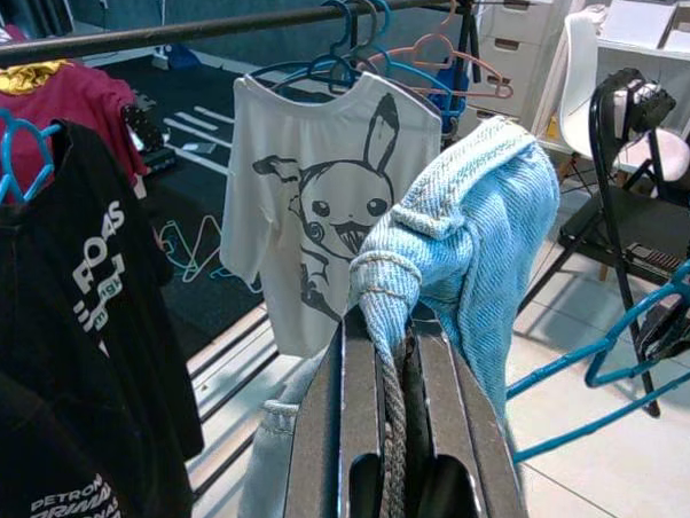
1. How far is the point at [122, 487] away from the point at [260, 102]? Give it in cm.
roughly 53.7 cm
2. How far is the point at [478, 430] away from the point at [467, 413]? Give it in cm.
roughly 0.3 cm
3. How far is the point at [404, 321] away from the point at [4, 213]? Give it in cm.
roughly 40.9 cm
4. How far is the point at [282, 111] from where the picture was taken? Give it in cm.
roughly 70.9 cm
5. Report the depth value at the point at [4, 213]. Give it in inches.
roughly 14.8 in
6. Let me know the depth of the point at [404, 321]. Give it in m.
roughly 0.089 m
